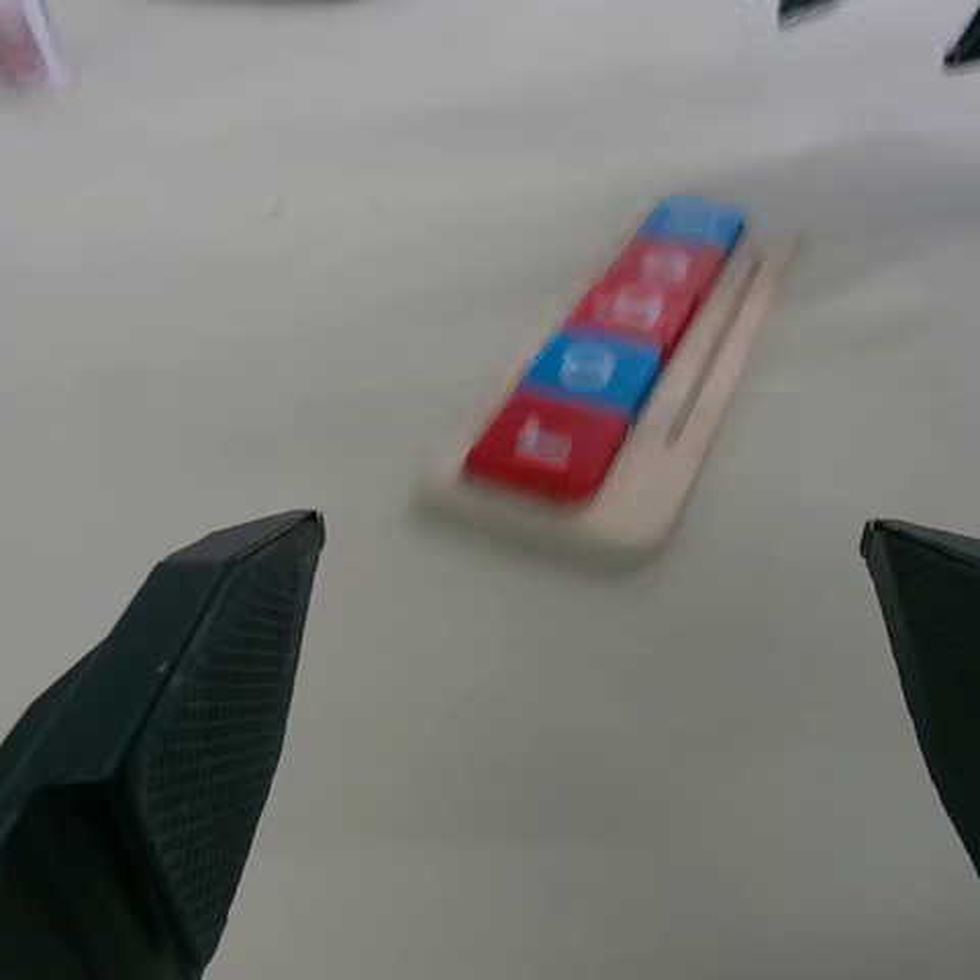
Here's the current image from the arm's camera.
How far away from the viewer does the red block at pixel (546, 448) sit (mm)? 193 mm
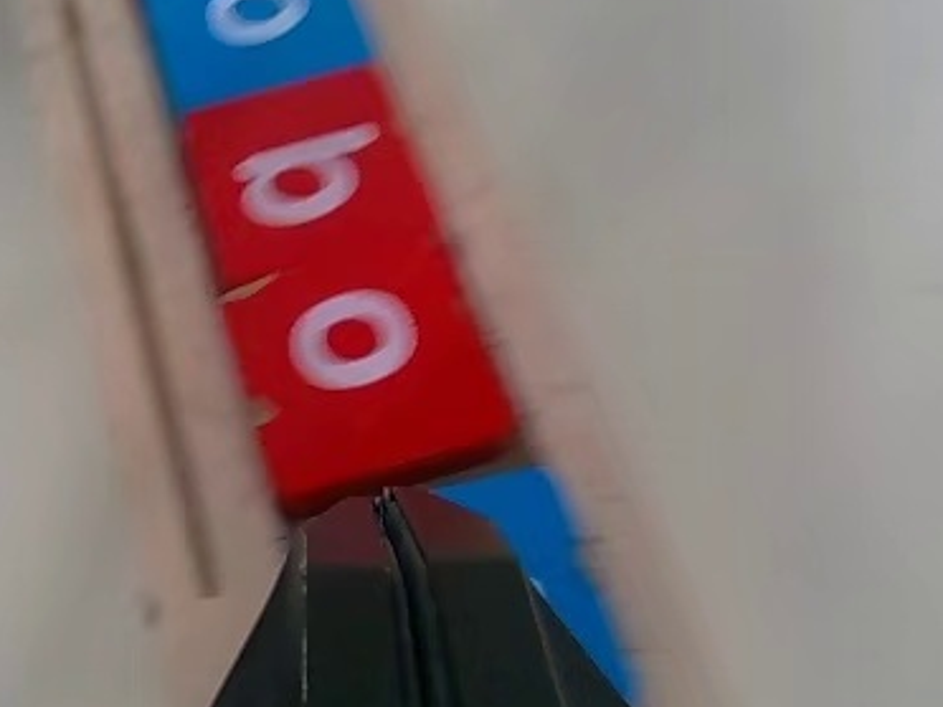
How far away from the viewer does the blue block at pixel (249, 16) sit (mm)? 145 mm
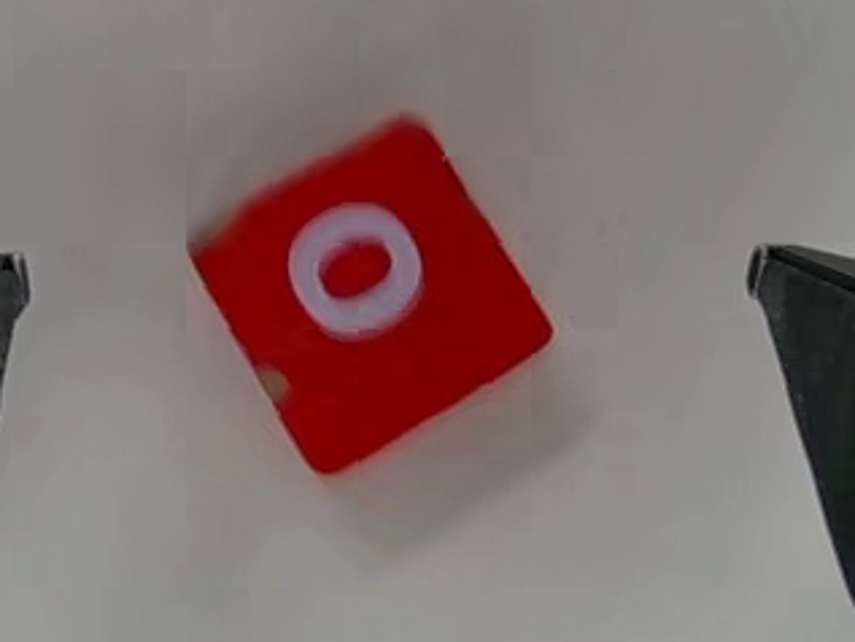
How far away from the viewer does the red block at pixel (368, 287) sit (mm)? 128 mm
